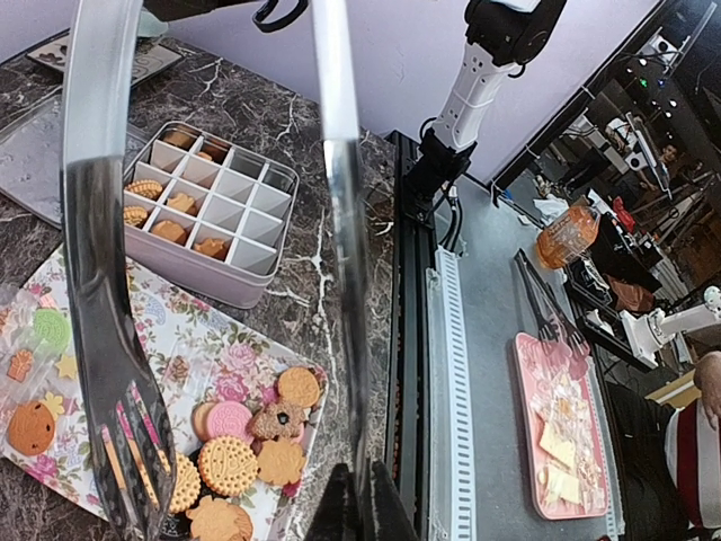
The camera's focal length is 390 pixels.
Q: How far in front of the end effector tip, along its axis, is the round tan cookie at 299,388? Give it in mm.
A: About 216mm.
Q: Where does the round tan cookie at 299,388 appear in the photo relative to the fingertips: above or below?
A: The round tan cookie at 299,388 appears above the fingertips in the photo.
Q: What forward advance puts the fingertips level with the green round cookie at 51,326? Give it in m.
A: I'd say 0.153m.
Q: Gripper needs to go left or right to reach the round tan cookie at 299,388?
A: My answer: left.
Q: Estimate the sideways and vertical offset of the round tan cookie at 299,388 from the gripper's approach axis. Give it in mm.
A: Go 53mm left and 156mm down.
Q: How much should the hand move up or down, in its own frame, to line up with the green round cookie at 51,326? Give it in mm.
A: Move the gripper 59mm down.
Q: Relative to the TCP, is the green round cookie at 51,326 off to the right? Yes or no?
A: no
